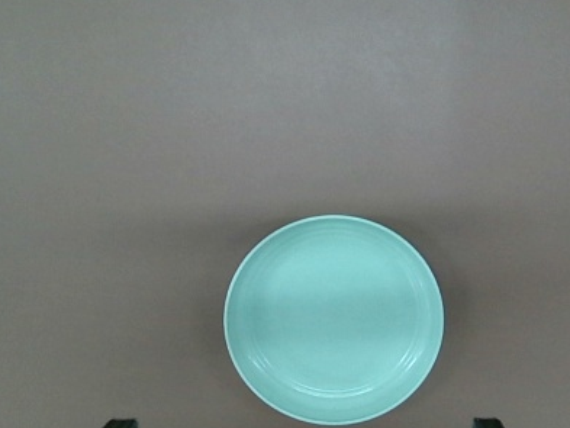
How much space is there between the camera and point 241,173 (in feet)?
1.68

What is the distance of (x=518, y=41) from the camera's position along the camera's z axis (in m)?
0.47

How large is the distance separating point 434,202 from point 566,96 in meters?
0.15

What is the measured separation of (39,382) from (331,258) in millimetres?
306

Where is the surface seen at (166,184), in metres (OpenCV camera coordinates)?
(-0.106, -0.026, 0.521)

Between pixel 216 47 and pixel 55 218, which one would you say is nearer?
pixel 216 47

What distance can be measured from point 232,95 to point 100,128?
0.400 feet

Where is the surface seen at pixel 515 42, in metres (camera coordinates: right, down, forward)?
(0.202, -0.150, 0.474)

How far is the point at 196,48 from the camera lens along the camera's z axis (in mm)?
501

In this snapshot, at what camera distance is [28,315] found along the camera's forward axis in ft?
1.81

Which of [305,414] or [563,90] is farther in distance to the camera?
[305,414]

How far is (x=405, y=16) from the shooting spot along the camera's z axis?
1.574ft

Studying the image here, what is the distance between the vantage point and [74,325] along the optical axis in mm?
550

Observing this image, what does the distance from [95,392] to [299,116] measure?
0.33 m

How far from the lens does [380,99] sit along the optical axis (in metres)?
0.49

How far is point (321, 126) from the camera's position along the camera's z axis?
0.50 m

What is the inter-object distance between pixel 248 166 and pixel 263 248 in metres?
0.08

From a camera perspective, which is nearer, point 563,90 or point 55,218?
point 563,90

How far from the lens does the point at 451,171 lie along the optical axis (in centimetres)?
49.6

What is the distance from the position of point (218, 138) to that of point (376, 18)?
17.4 cm

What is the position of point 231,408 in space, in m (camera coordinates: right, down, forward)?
(-0.051, 0.188, 0.549)
